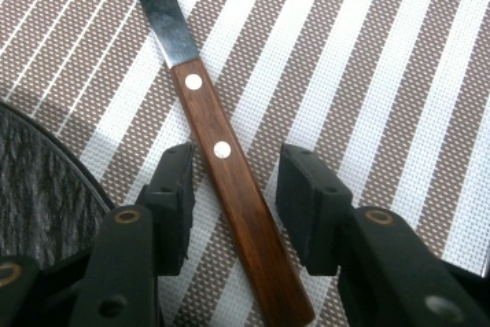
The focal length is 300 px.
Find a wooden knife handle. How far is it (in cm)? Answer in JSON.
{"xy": [273, 279], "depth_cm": 8.6}
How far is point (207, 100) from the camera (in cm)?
9.7
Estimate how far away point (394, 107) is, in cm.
11.8
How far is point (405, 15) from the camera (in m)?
0.125
